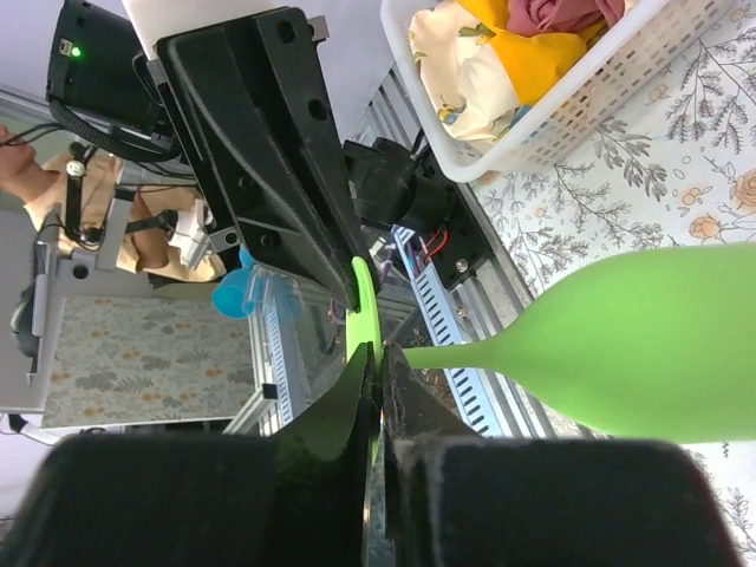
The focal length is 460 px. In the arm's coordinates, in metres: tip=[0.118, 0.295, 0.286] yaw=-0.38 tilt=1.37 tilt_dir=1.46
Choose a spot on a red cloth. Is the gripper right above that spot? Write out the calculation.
Red cloth: pixel (536, 24)
Where the gripper would land: (712, 404)
Error right in the picture ≈ -0.016 m
Error up in the picture ≈ 0.280 m
Picture right, in the arm's axes = (cos(yaw), sin(yaw)) = (cos(-0.38), sin(-0.38)) = (0.929, -0.371)
Picture up, in the arm's axes = (-sin(yaw), cos(yaw)) = (0.371, 0.929)
Move = error right · picture right + error up · picture up = -0.016 · (0.929, -0.371) + 0.280 · (0.371, 0.929) = (0.089, 0.266) m
Goal = tip + move = (0.118, 0.295) + (0.089, 0.266) = (0.207, 0.561) m
Distance to move = √(0.089² + 0.266²) = 0.280 m
Lined up (within 0.02 m)? 0.280 ≥ 0.02, so no
